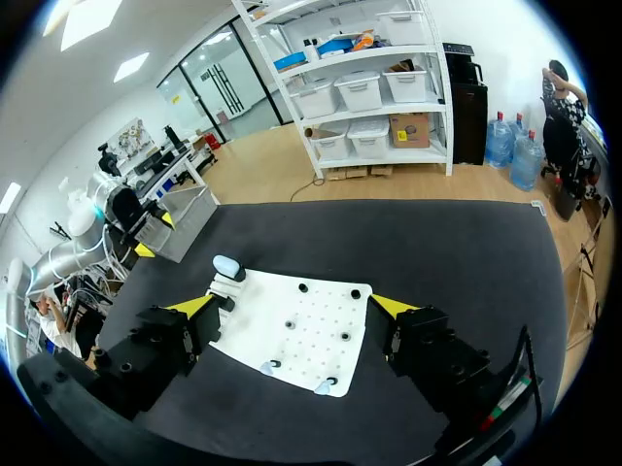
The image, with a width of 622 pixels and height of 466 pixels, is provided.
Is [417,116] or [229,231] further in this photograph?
[417,116]

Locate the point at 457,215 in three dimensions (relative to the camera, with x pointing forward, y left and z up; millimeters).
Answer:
(281, -276, 20)

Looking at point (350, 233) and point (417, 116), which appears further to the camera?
point (417, 116)

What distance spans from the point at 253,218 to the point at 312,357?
1.137ft

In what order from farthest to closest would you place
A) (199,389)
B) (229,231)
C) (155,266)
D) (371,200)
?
(155,266), (229,231), (371,200), (199,389)

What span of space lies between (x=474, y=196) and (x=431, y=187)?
0.36 m

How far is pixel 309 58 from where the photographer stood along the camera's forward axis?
3.570 feet

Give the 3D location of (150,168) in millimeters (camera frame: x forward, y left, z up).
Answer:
(1686, 1563, 612)

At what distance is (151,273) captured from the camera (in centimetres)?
50.9

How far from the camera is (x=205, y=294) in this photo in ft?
1.22

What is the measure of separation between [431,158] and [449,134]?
26.0cm

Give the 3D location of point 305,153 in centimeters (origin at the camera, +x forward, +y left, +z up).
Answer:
(229.7, -7.8, 84.9)

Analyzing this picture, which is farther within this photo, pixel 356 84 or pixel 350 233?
pixel 356 84

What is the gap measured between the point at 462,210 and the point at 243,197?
2.11 metres

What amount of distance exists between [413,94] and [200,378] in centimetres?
163.0

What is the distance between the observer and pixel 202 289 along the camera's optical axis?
38.7 centimetres

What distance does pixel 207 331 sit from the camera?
0.09m

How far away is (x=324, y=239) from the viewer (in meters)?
0.36

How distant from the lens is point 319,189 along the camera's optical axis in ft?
5.74

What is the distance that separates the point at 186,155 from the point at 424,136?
208.0 cm

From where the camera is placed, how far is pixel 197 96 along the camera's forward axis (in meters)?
3.27

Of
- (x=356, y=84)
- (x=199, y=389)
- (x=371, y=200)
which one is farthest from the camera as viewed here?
(x=356, y=84)

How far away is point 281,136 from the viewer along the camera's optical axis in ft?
9.88
